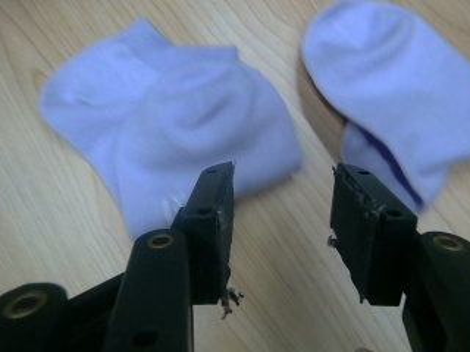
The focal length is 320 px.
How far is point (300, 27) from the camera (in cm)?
18.4
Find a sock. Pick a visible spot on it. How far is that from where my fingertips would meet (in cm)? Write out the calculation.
Where the fingertips would meet: pixel (277, 194), depth ≈ 11.2 cm
Sock: pixel (435, 118), depth ≈ 15.5 cm
Forward = object depth - fingertip depth = 15.5 - 11.2 = 4.3 cm
Right of the fingertips ≈ 8.1 cm
Down from the fingertips ≈ -3.5 cm
Straight-line distance = sqrt(forward^2 + right^2 + down^2) = sqrt(4.3^2 + 8.1^2 + (-3.5)^2) = 9.8 cm
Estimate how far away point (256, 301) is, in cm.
14.6
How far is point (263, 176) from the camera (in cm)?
15.7
